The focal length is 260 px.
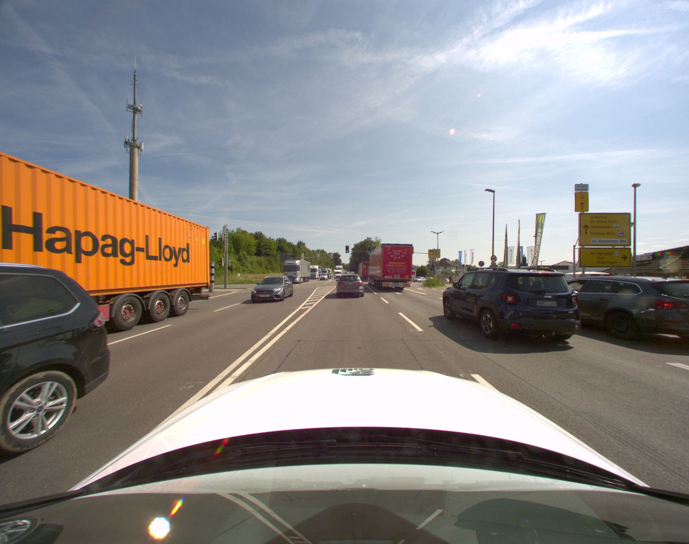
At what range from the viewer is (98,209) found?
6863 mm

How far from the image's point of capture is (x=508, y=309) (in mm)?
5234

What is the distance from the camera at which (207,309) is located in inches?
482

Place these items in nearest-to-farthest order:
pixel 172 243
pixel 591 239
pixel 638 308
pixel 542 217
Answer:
pixel 638 308 < pixel 172 243 < pixel 591 239 < pixel 542 217

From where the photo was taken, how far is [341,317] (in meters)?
8.93

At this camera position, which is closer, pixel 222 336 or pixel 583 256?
pixel 222 336

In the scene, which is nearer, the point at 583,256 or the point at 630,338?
the point at 630,338

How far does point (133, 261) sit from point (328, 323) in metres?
6.38

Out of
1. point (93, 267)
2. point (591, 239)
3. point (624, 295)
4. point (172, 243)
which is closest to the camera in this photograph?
point (624, 295)

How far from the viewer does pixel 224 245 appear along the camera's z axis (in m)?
25.1

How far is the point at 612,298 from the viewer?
20.7 ft

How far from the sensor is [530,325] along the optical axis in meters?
5.00

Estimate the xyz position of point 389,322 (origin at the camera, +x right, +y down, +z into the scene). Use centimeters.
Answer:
(119, 156, 776)

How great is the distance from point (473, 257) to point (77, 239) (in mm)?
63285

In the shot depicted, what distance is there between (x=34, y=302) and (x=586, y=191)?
17.1 meters

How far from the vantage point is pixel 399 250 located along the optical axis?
21129 mm

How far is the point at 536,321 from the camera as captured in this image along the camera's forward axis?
4.92m

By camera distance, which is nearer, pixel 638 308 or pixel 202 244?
pixel 638 308

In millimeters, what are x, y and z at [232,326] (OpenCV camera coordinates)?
(-3604, 1715, 7968)

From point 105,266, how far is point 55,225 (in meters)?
1.58

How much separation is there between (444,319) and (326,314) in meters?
4.10

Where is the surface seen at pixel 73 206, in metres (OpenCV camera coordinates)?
(-6.66, -1.52, 6.22)

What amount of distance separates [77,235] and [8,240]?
5.01 meters
